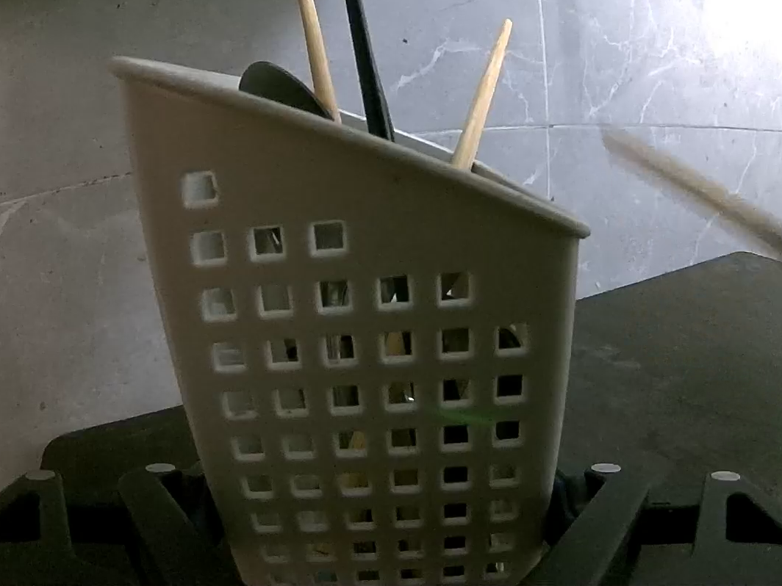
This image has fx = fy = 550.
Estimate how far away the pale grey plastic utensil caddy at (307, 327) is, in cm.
8.9
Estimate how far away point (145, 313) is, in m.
0.295
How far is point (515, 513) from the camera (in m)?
0.099
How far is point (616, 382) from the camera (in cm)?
30.2
